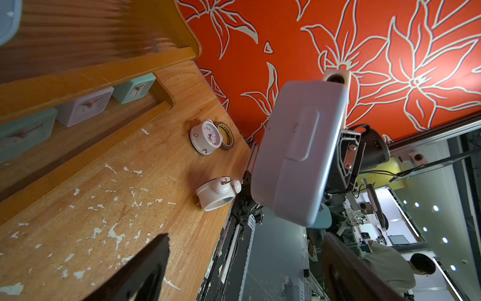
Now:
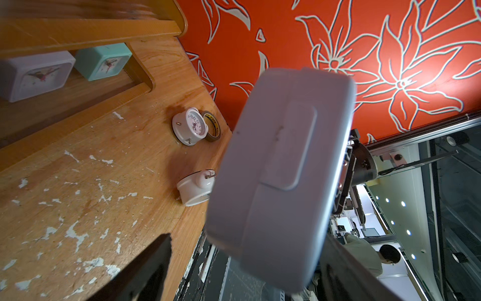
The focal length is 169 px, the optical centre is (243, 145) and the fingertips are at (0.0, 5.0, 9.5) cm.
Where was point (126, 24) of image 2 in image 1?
[153, 57]
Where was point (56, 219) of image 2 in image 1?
[100, 221]
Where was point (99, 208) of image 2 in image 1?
[132, 212]
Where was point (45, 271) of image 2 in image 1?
[94, 265]
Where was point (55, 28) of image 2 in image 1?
[105, 70]
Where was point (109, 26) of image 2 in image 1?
[141, 61]
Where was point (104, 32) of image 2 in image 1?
[138, 67]
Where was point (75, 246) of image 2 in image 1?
[115, 245]
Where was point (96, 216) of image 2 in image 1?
[130, 219]
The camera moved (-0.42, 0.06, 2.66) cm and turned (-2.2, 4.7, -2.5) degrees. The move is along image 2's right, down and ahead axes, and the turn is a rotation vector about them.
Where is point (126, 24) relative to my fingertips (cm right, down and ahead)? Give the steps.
Match in image 1: (153, 57)
Lens distortion: small, but non-square pixels can throw off triangulation
Estimated depth ≈ 19.9 cm
Right of the camera ≈ -13.8 cm
Down from the camera ≈ -13.4 cm
Offset = (right, down, depth) - fingertips = (-13.8, -13.4, 19.9) - (0.0, 5.0, 9.5) = (-13.8, -18.4, 10.4) cm
Is that point where the fingertips would close? no
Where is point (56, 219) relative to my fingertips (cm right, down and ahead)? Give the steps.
Match in image 1: (100, 221)
Lens distortion: small
Corrected for the turn = (100, 221) rotated by (2.2, -4.7, 2.5) degrees = (74, 212)
Shift in x = 74 - 56 = 18 px
Pixels from centre = 74 - 243 = -169 px
Depth = (focal length · move right - pixels from centre · move ahead) / shift = (169 · (-0.42) - (-169) · 2.66) / 18 = (-70.98 - (-449.54)) / 18 = 378.56 / 18 = 21.0 cm
Right of the camera ≈ -23.3 cm
Down from the camera ≈ 8.6 cm
Offset = (right, down, depth) - fingertips = (-23.3, 8.6, 21.0) - (0.0, 5.0, 9.5) = (-23.3, 3.6, 11.5) cm
Is that point where the fingertips would close? no
